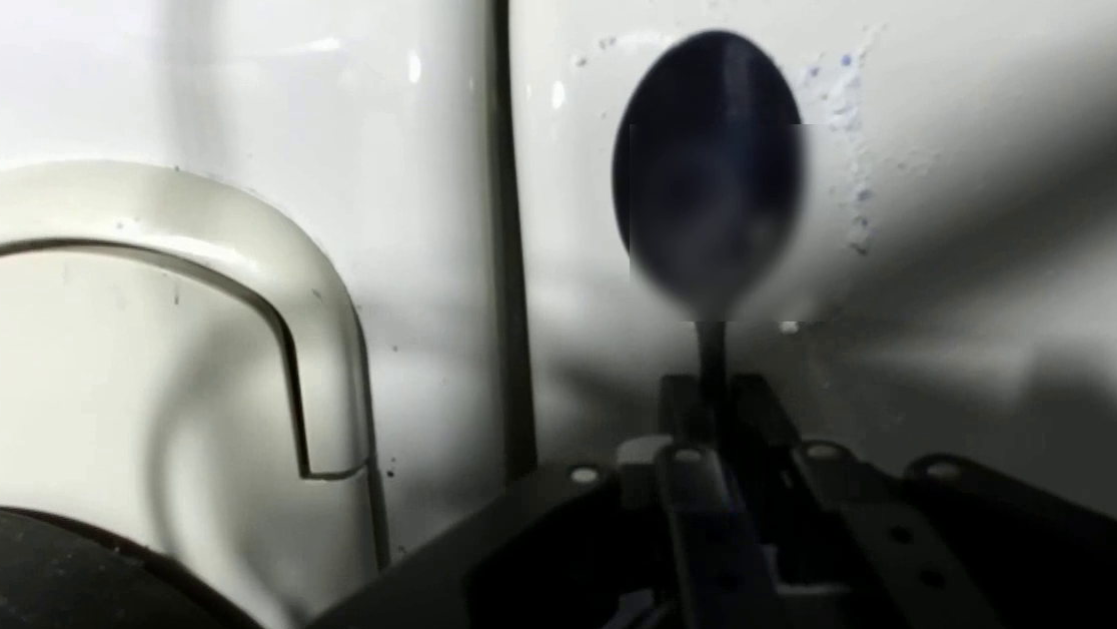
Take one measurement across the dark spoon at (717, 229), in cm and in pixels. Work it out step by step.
Actual size ~ 3.7 cm
Opposite edges: (613, 195), (779, 250)
Apparent size = sqrt((779 - 613)**2 + (250 - 195)**2) = 175 px
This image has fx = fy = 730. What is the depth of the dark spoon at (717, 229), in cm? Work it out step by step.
Distance = focal length * actual size / apparent size = 730 * 3.7 / 175 = 15.4 cm
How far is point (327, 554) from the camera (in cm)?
16.2
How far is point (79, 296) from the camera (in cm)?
15.0
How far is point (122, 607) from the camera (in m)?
0.146
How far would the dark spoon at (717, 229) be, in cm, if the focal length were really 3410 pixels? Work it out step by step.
Distance = focal length * actual size / apparent size = 3410 * 3.7 / 175 = 72.1 cm
